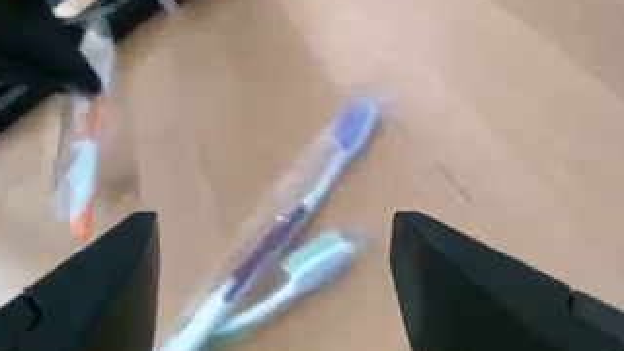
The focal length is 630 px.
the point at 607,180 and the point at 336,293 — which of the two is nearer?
the point at 607,180

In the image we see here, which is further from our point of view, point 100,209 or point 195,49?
point 195,49

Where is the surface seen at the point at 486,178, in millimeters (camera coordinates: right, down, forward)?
(73, 1, 284)

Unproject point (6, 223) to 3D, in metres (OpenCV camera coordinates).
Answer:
(-0.239, 0.038, 0.472)

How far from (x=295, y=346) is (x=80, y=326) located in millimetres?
225

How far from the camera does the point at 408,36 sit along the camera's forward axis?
1.193ft

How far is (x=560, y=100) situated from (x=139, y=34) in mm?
380

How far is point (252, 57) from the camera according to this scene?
0.432 metres

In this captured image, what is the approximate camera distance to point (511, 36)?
325 mm

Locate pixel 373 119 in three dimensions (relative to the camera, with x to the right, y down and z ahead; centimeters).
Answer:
(3.1, -2.9, 33.2)

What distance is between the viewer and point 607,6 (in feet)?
1.005

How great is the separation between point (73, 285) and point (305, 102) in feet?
1.008

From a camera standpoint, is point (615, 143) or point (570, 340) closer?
point (570, 340)

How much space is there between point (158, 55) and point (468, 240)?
0.446 meters

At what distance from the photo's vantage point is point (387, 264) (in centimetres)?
28.3

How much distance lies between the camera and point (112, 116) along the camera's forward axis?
487 millimetres

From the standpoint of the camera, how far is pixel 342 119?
33.7 cm

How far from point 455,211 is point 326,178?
0.070m

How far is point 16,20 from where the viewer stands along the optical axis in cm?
30.3

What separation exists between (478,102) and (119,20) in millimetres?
361

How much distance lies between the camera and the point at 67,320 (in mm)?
65

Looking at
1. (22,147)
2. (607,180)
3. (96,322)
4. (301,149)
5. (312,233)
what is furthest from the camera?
(22,147)

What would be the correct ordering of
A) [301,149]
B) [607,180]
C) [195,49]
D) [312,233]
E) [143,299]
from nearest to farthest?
[143,299]
[607,180]
[312,233]
[301,149]
[195,49]
